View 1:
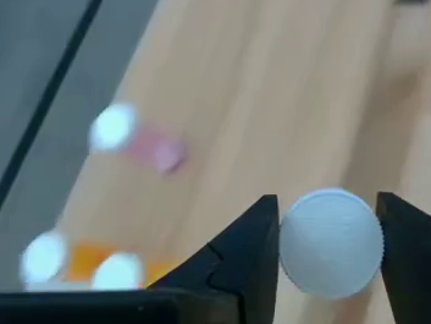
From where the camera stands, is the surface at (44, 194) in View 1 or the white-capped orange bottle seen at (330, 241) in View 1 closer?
The white-capped orange bottle seen at (330, 241) in View 1.
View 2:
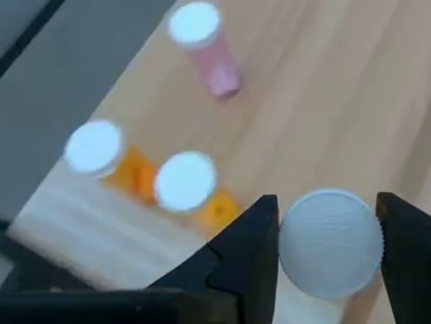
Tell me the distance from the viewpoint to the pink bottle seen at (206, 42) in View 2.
~206 mm.
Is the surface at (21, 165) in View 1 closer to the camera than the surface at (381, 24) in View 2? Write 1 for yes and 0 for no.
0
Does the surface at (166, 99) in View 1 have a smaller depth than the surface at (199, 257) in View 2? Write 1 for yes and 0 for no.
0
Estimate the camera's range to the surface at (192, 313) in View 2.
~43 mm.
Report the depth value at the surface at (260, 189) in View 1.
~253 mm.
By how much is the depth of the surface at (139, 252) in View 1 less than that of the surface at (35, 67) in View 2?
1343 mm.
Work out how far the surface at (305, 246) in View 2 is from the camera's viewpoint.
~92 mm.
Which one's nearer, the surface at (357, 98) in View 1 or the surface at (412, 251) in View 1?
The surface at (412, 251) in View 1.
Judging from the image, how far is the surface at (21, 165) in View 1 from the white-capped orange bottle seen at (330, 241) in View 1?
~1864 mm.
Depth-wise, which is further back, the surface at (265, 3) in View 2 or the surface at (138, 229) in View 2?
The surface at (265, 3) in View 2.
